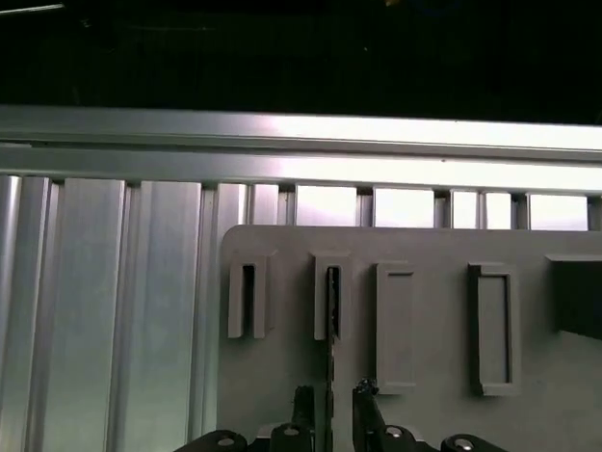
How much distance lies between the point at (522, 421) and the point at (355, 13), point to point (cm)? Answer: Around 103.7cm, point to point.
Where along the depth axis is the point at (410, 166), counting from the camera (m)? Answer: The point at (410, 166) sits about 0.195m away.
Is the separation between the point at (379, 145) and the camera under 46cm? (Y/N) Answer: Y
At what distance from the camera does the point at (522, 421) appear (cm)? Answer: Around 18.0cm.
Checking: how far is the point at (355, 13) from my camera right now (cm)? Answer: That's 99.0cm.
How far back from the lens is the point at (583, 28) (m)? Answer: That's 0.991m.
